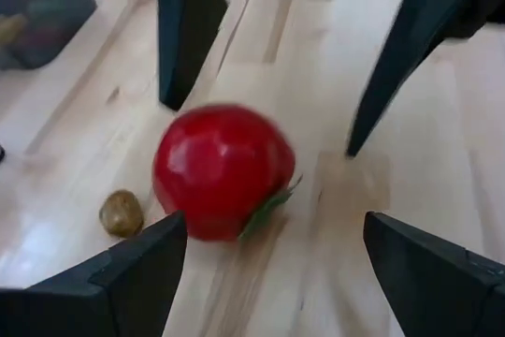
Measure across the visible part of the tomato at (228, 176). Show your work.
Real size ≈ 5.1 cm
Edges: (173, 121), (259, 207)
Apparent size = sqrt((259 - 173)^2 + (207 - 121)^2) = 122 px
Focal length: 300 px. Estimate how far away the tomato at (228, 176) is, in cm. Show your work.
Depth = focal length * real size / apparent size = 300 * 5.1 / 122 = 12.5 cm
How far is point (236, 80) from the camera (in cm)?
24.1
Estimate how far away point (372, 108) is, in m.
0.099
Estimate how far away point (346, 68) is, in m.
0.230
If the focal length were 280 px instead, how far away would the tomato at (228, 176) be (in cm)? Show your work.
Depth = focal length * real size / apparent size = 280 * 5.1 / 122 = 11.7 cm
